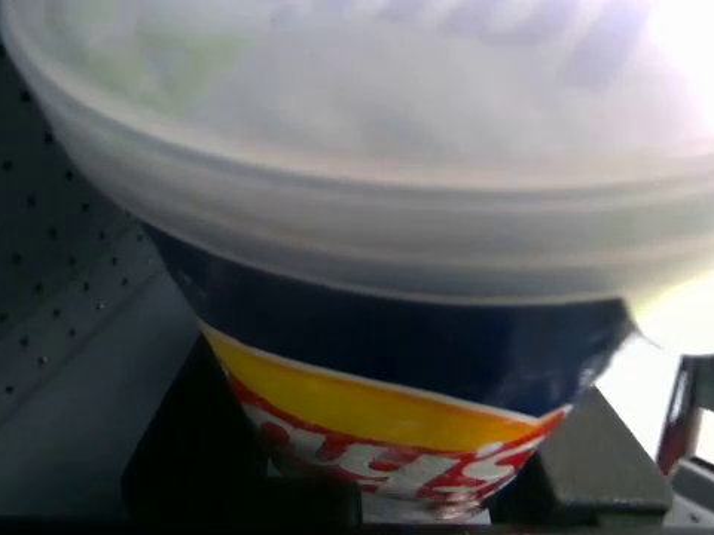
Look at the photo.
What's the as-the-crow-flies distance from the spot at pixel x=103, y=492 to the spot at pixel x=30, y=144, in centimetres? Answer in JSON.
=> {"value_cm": 19.5}
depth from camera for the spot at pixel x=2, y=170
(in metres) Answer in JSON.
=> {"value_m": 0.233}
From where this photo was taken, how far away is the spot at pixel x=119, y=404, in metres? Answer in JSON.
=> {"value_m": 0.295}
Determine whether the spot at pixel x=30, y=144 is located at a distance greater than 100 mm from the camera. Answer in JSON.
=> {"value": true}
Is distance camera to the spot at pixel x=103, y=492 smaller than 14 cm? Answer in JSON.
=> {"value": false}
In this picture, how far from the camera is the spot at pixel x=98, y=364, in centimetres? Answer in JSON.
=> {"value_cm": 31.1}
